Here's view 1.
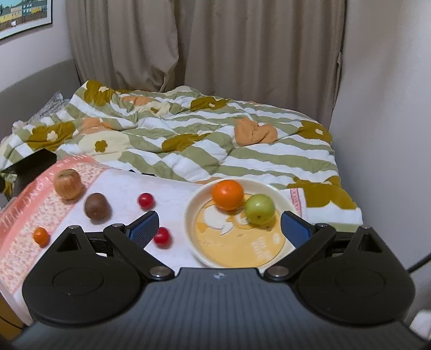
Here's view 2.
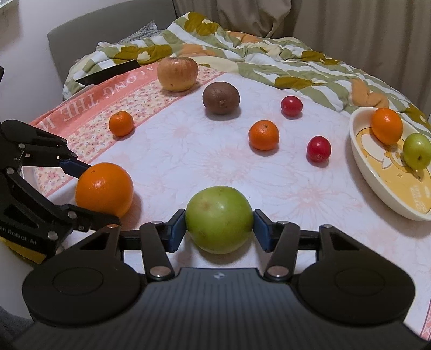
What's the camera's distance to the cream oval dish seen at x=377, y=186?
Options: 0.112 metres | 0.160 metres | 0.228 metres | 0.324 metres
0.160 metres
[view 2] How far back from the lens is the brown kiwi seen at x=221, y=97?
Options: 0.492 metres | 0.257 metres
0.257 metres
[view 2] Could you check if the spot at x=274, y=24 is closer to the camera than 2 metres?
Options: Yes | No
Yes
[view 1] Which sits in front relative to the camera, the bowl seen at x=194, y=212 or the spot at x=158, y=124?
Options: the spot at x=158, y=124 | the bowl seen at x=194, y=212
the bowl seen at x=194, y=212
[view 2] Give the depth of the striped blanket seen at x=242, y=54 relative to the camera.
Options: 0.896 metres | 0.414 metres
0.896 metres
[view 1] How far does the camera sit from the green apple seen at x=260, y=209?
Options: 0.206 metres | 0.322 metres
0.322 metres
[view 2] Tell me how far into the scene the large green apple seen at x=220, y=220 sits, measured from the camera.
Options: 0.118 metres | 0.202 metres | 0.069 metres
0.118 metres
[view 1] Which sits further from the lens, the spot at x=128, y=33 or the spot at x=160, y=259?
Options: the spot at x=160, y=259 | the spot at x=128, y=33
the spot at x=128, y=33
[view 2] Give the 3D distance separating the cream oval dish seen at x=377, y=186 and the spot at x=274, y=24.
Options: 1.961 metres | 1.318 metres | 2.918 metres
1.318 metres
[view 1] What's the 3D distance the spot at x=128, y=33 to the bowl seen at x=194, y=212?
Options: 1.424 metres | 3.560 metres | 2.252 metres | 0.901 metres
1.424 metres
